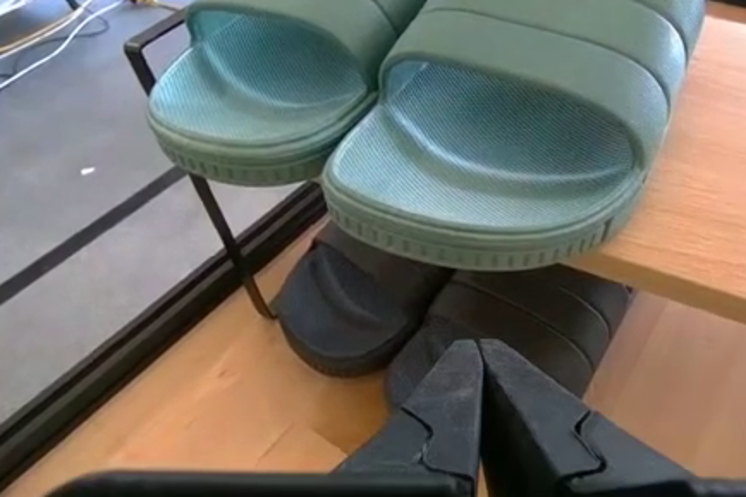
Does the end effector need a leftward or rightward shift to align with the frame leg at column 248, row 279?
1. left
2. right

1

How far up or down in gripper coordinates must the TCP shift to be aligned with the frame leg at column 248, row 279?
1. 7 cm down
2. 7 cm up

1

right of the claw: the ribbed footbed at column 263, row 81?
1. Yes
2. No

2

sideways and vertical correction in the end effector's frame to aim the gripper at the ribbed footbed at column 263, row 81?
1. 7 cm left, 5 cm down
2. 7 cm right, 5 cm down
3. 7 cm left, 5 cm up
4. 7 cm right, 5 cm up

3

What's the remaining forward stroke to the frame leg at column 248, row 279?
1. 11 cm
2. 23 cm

2

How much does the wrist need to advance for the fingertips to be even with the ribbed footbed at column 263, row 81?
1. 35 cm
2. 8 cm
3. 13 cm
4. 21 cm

3

